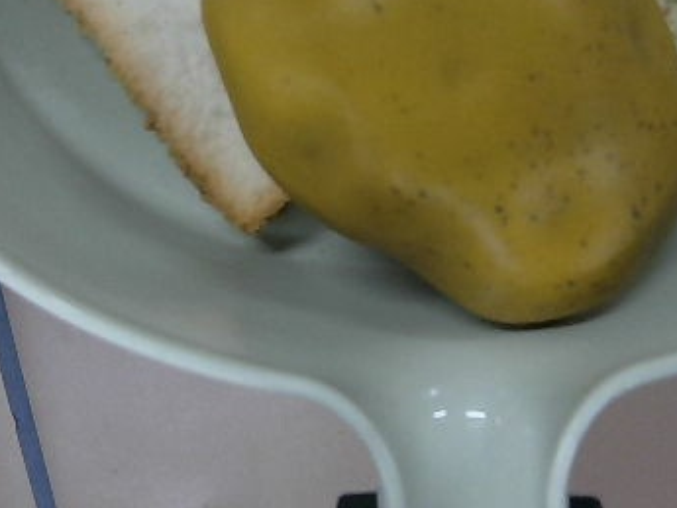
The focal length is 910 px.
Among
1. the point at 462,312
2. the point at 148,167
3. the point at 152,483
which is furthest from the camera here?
the point at 152,483

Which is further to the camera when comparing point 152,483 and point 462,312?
point 152,483

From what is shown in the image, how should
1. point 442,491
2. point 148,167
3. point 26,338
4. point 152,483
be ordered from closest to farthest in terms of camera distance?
point 442,491 < point 148,167 < point 26,338 < point 152,483

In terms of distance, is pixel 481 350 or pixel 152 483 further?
pixel 152 483

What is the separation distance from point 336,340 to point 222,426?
0.338 m

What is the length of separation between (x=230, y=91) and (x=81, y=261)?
38mm

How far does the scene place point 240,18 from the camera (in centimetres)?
14.4

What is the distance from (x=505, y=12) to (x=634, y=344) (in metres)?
0.055

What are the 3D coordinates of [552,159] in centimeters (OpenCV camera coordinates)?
(3.3, -1.4, 13.7)

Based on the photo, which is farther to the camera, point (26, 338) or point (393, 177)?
point (26, 338)

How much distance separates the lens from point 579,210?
0.138 m

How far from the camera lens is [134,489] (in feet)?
1.620

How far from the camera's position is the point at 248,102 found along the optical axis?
0.479 feet

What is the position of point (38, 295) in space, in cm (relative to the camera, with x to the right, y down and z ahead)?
(-4.5, 0.6, 14.2)

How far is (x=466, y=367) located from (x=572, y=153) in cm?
3.7

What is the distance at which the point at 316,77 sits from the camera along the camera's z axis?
137 mm

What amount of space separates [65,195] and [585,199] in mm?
92

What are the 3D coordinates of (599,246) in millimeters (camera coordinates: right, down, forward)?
(41, -1, 139)

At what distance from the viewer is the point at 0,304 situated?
0.452 metres

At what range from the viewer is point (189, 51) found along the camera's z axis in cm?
17.7

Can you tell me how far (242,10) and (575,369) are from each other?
0.076 metres

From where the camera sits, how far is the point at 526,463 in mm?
132

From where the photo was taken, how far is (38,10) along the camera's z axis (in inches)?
7.08
